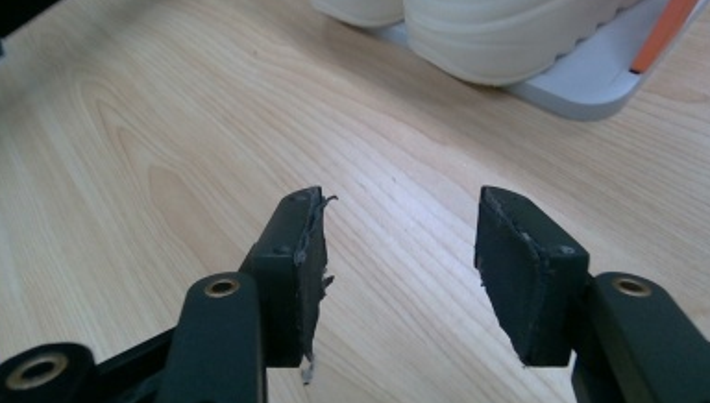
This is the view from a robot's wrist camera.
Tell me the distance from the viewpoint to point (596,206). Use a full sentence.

From where the picture was taken, point (596,206) is about 0.179 metres away.

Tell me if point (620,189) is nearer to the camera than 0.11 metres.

no

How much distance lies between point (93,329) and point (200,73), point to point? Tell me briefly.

Straight-line distance, point (93,329) to point (200,73): 0.193 metres.

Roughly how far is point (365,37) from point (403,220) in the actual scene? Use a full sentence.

Measured in 3D, the distance from point (365,37) to point (403,220) is 0.148 metres.

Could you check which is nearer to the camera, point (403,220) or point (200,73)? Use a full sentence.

Checking point (403,220) against point (200,73), the one with less depth is point (403,220).

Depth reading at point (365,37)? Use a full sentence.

From the viewpoint of this photo, point (365,37) is 0.281 metres away.

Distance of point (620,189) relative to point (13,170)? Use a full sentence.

Measured point to point, point (13,170) and point (620,189) are 0.406 metres apart.

